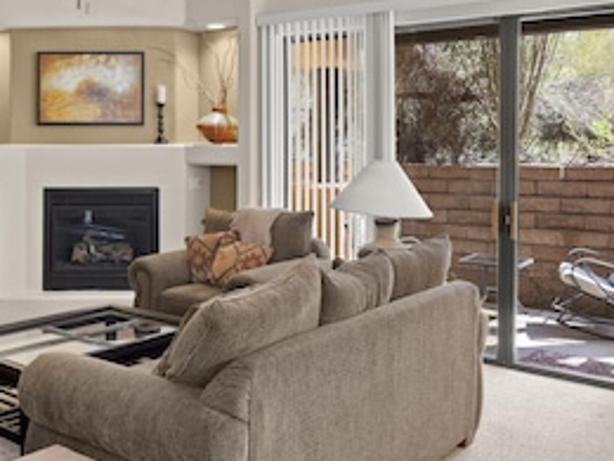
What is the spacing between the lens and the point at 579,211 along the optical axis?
5214mm

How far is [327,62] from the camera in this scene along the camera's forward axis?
5.78 meters

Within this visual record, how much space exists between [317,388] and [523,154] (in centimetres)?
309

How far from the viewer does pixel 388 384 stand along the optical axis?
308 cm

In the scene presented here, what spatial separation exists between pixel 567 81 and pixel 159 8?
9.80 feet

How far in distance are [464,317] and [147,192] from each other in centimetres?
332

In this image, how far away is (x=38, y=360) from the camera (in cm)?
267

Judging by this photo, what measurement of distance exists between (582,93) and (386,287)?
2.51 metres

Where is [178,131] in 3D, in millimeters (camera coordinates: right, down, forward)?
(-1067, -824, 6630)

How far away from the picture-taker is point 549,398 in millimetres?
4840

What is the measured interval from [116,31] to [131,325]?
3.08m

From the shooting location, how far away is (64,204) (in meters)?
6.29

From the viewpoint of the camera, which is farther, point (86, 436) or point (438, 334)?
point (438, 334)

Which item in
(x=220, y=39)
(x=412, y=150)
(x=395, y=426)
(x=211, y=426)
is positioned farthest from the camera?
(x=220, y=39)

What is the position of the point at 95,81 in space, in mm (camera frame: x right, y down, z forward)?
(-1716, -1217, 6376)

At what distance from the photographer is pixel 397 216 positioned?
412 centimetres

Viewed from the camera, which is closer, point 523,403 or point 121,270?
point 523,403

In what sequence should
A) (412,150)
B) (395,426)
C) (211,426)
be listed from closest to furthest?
(211,426)
(395,426)
(412,150)

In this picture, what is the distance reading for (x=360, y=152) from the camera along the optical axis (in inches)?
225

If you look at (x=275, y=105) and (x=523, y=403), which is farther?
(x=275, y=105)

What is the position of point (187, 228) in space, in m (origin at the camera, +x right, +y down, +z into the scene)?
(-0.96, -0.02, 6.47)

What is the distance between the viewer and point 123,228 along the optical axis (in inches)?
253

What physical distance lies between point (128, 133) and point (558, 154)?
125 inches
